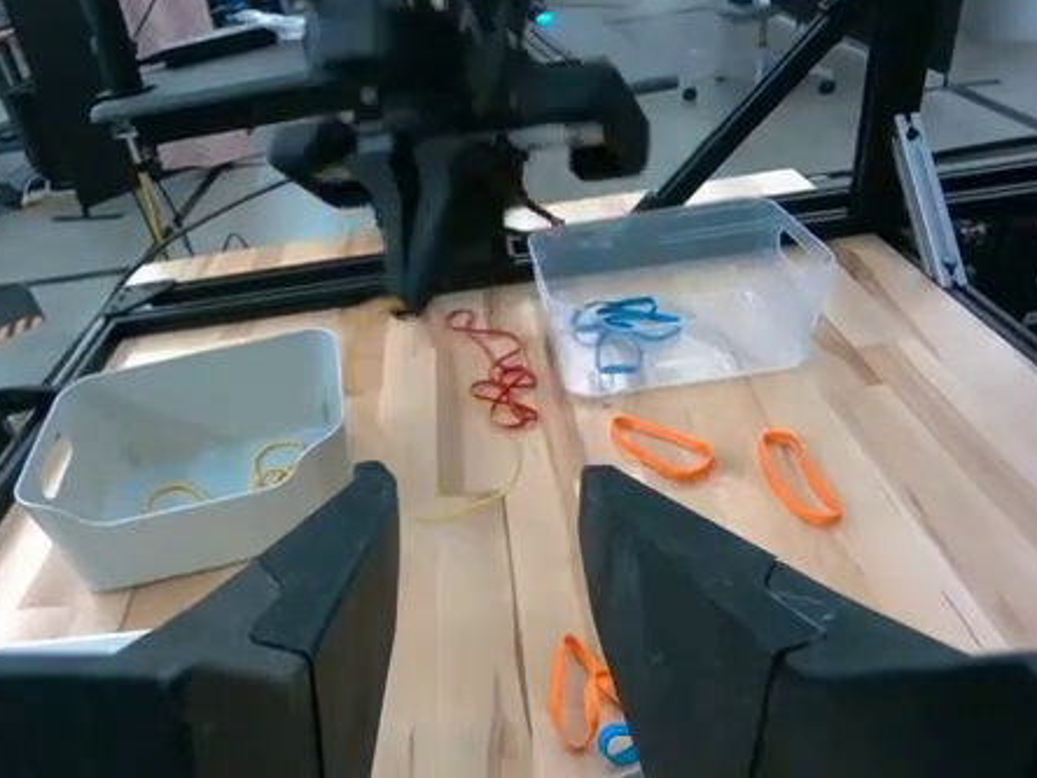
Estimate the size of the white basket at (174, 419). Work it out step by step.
Actual size ≈ 19.0 cm
Edges: (17, 501), (343, 430)
Size in pixels = √((343 − 17)² + (501 − 430)²) = 334 px
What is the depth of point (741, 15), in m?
3.59
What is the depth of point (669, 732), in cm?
7.7
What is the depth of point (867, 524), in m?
0.41
